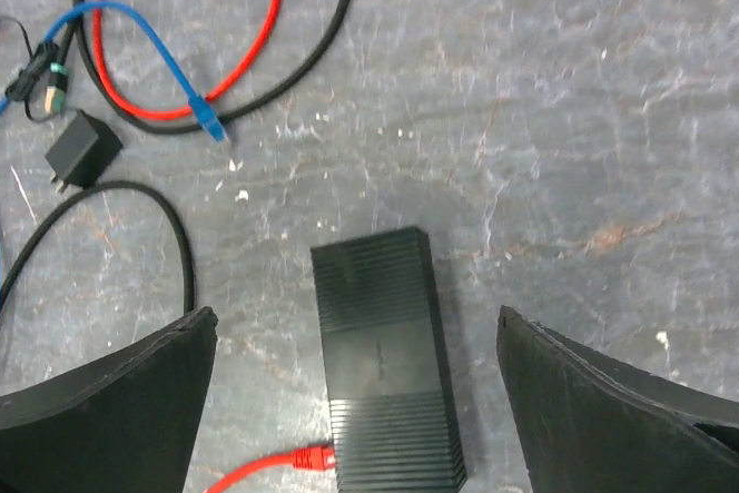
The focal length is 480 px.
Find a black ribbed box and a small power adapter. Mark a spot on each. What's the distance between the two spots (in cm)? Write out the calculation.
Black ribbed box: pixel (392, 410), depth ≈ 25.4 cm
Small power adapter: pixel (88, 146), depth ≈ 36.6 cm
Difference in the image plane ≈ 28.1 cm
Depth difference = 36.6 - 25.4 = 11.2 cm
Total distance = sqrt(difference in the image plane^2 + depth difference^2) = sqrt(28.1^2 + 11.2^2) = 30.2 cm
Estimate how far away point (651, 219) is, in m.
0.25
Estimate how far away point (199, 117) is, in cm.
33.9
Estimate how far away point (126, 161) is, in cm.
38.3
